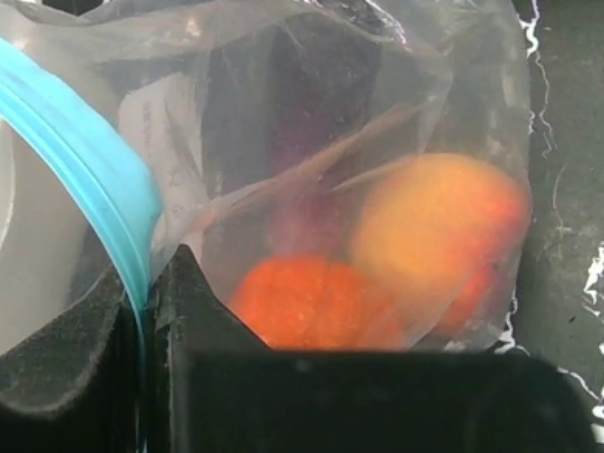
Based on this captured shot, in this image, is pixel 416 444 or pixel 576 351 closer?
pixel 416 444

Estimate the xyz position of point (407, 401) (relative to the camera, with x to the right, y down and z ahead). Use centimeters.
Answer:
(0.5, 0.9, 3.5)

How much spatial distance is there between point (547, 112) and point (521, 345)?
0.13 m

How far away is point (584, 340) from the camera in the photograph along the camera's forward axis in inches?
14.74

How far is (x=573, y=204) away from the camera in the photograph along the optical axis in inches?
15.25

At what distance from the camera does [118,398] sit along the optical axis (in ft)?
0.31

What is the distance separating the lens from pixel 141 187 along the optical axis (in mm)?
112

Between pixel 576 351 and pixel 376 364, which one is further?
pixel 576 351

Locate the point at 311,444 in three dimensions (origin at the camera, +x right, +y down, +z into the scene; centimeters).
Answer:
(0.0, 1.0, 3.3)

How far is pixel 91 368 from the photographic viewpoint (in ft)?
0.25

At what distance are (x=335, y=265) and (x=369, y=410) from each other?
0.800 ft

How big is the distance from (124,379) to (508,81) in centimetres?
34.6

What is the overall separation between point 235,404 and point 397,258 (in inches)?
10.12

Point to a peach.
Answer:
[439,228]

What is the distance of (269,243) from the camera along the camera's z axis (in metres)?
0.26

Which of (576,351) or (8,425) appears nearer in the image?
(8,425)

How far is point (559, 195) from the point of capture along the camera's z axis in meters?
0.39

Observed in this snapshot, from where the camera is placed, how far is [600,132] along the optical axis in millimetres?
390
